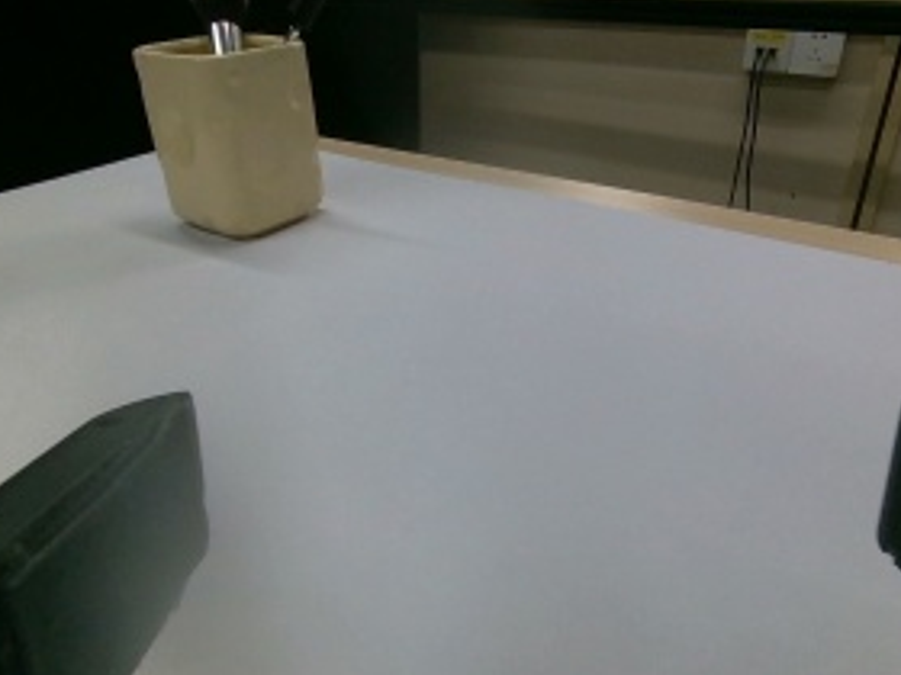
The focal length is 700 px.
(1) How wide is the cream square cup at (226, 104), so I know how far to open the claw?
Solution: around 3.8 in
